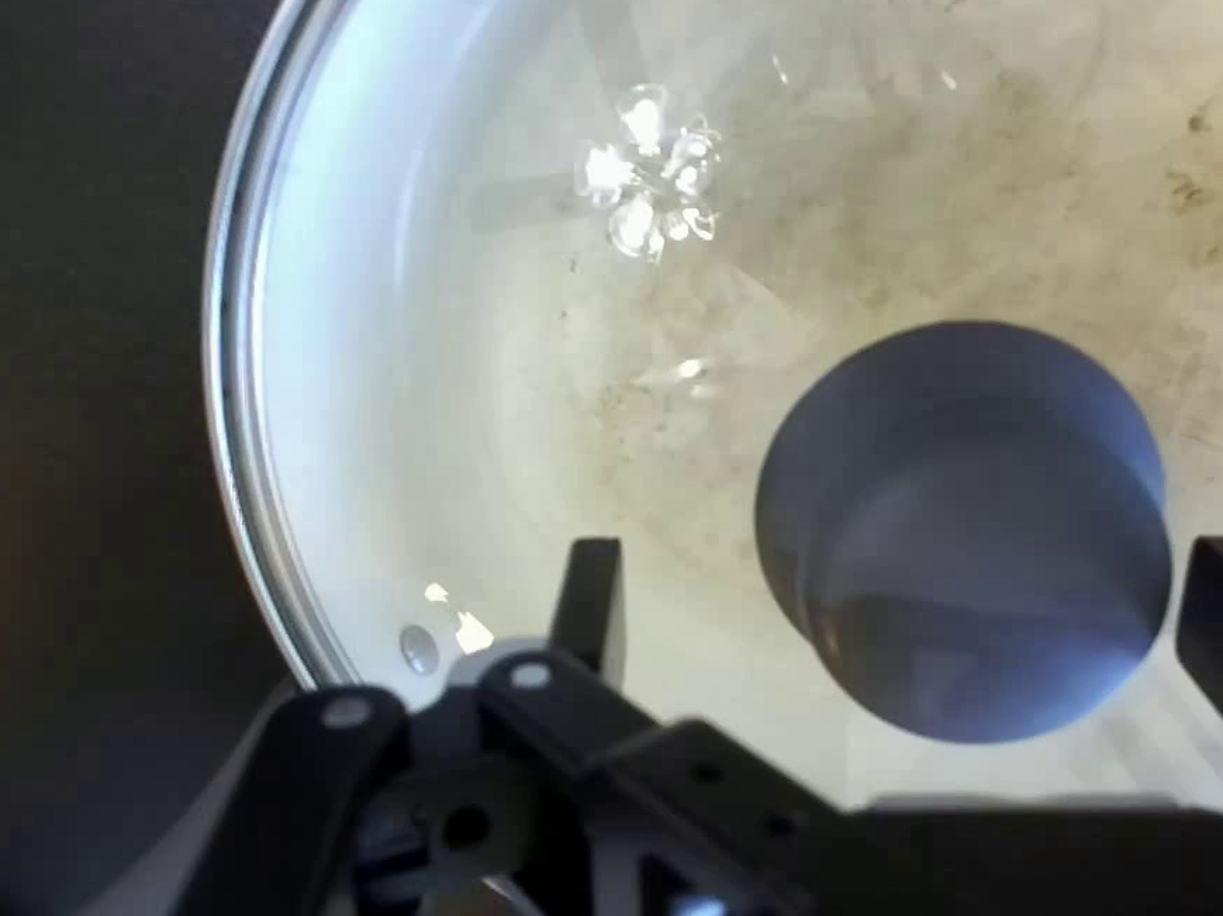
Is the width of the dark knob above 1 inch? Yes
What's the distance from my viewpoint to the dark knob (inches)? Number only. 6
